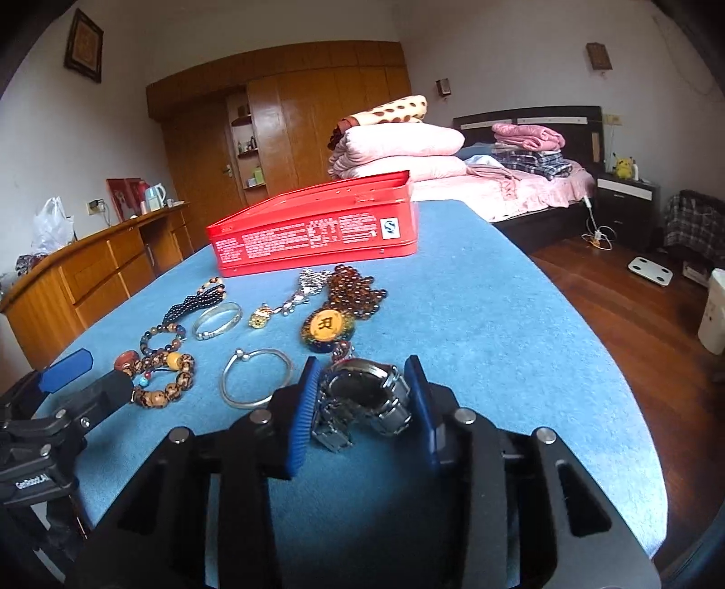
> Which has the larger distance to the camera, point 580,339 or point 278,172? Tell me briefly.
It's point 278,172.
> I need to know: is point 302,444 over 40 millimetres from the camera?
yes
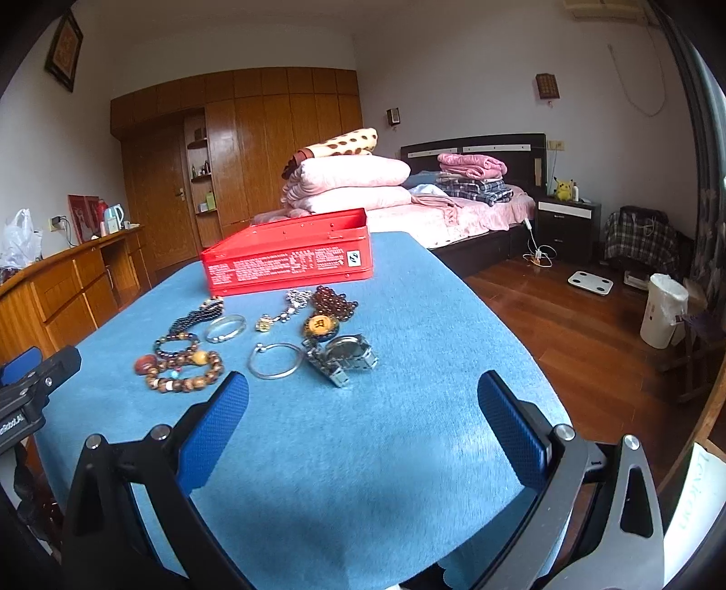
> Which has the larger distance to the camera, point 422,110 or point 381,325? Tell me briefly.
It's point 422,110.
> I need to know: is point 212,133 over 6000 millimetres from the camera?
no
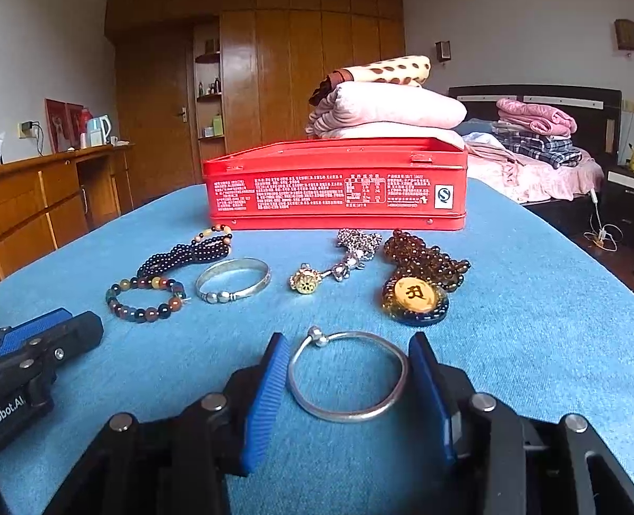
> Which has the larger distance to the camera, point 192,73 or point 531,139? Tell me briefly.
It's point 192,73.
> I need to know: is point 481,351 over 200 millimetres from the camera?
no
